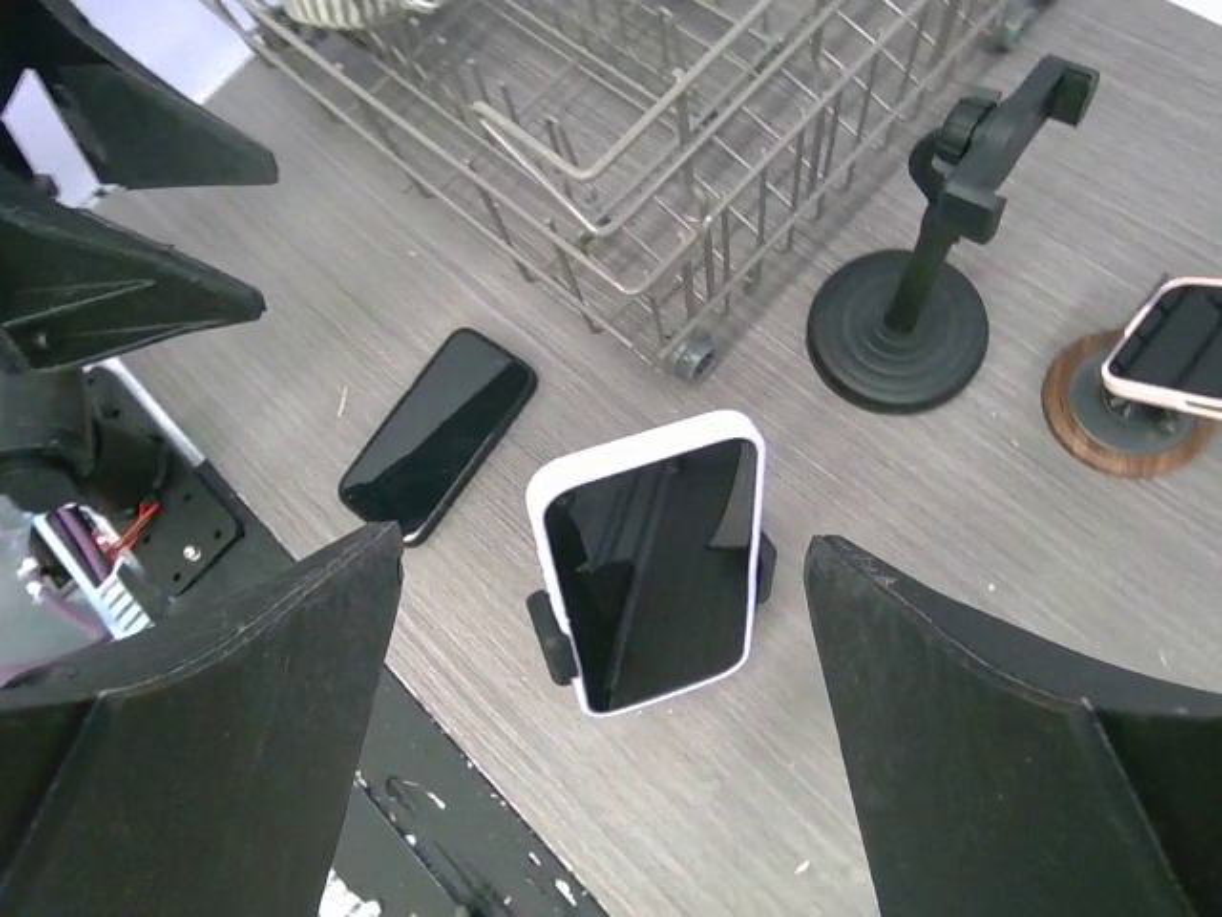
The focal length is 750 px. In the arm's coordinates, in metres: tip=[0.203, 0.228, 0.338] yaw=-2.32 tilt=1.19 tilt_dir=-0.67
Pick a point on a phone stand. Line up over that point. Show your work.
Phone stand: at (558, 650)
Where the gripper would land: (671, 614)
Offset right in the image ≈ -0.038 m
Offset up in the image ≈ -0.013 m
Image right, in the arm's axes = (cos(yaw), sin(yaw)) = (cos(-2.32), sin(-2.32)) = (-0.681, -0.732)
Image up, in the arm's axes = (-sin(yaw), cos(yaw)) = (0.732, -0.681)
Move = offset right × image right + offset up × image up = -0.038 × (-0.681, -0.732) + (-0.013) × (0.732, -0.681) = (0.016, 0.037) m
New position = tip + move = (0.203, 0.228) + (0.016, 0.037) = (0.219, 0.265) m
Length of the move = √(0.016² + 0.037²) = 0.040 m
Lined up to begin with (within 0.02 m)? 0.040 ≥ 0.02, so no
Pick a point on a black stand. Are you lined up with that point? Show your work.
Black stand: at (898, 325)
Where the gripper would land: (671, 614)
Offset right in the image ≈ 0.126 m
Offset up in the image ≈ 0.190 m
Image right, in the arm's axes = (cos(yaw), sin(yaw)) = (cos(-2.32), sin(-2.32)) = (-0.681, -0.732)
Image up, in the arm's axes = (-sin(yaw), cos(yaw)) = (0.732, -0.681)
Move = offset right × image right + offset up × image up = 0.126 × (-0.681, -0.732) + 0.190 × (0.732, -0.681) = (0.053, -0.222) m
New position = tip + move = (0.203, 0.228) + (0.053, -0.222) = (0.256, 0.006) m
Length of the move = √(0.053² + (-0.222)²) = 0.228 m
Lined up (within 0.02 m)? 0.228 ≥ 0.02, so no
